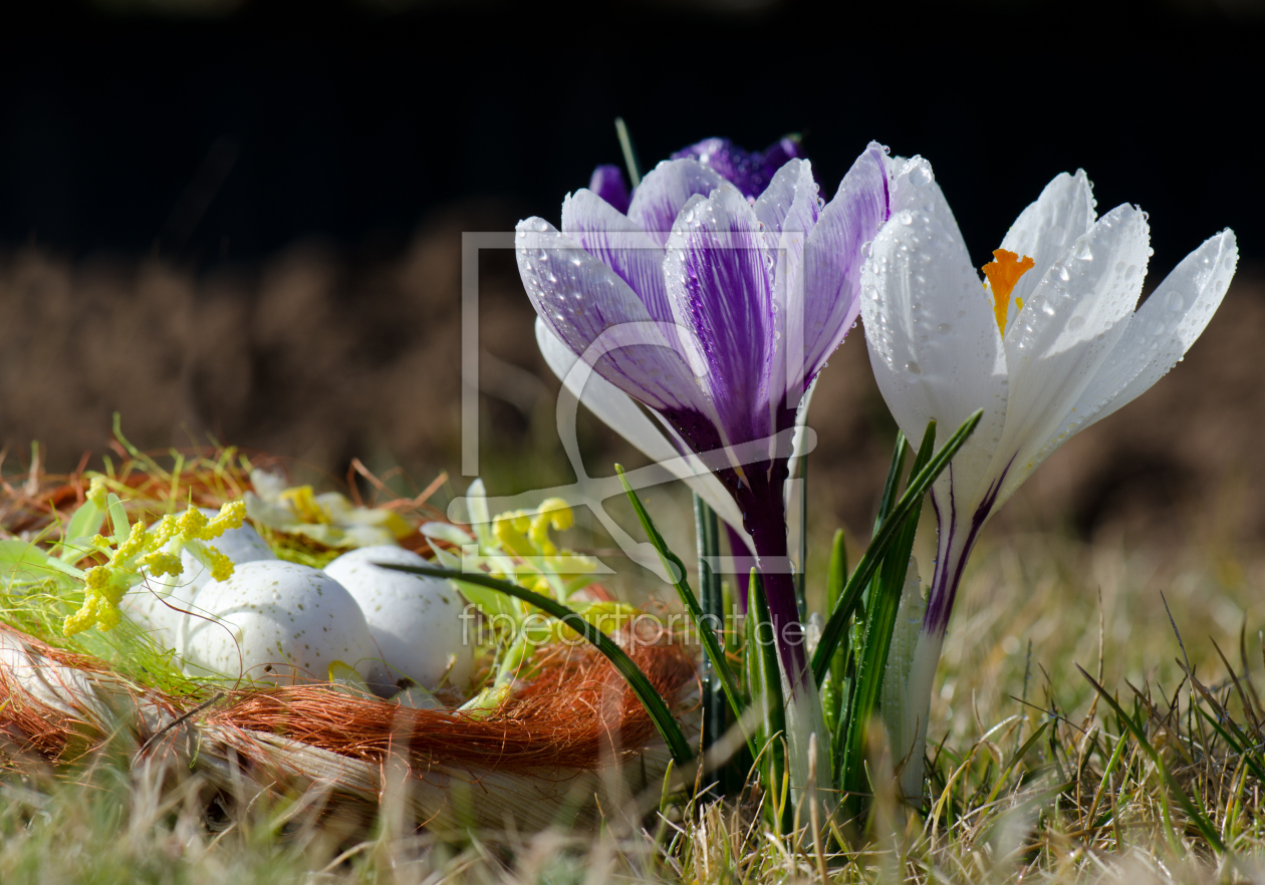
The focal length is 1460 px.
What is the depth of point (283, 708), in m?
0.241
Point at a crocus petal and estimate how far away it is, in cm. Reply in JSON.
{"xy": [1068, 334], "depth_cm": 21.4}
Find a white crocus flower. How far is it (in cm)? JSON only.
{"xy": [1018, 359], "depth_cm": 21.7}
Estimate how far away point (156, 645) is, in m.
0.269
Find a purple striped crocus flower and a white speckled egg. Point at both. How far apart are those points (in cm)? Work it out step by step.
Purple striped crocus flower: pixel (714, 314), depth ~ 21.3 cm
White speckled egg: pixel (276, 626), depth ~ 25.8 cm
Offset across the image ~ 9.1 cm
Depth offset = 25.8 - 21.3 = 4.5 cm
Total distance = sqrt(offset across the image**2 + depth offset**2) = sqrt(9.1**2 + 4.5**2) = 10.2 cm
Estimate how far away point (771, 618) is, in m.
0.229
